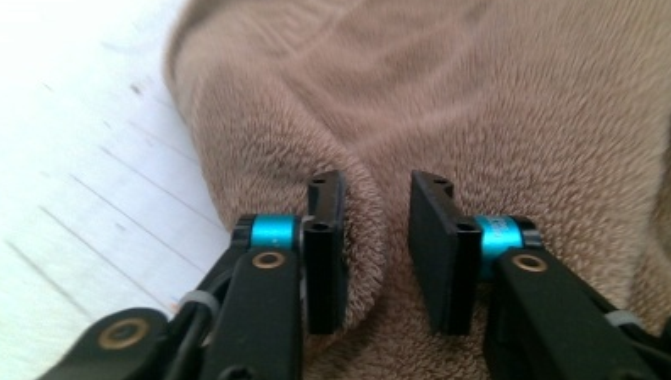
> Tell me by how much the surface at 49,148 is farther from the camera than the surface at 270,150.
6.5 centimeters
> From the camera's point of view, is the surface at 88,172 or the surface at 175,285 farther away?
the surface at 88,172
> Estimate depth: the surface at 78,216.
17.8 centimeters
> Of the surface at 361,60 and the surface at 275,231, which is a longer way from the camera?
the surface at 361,60
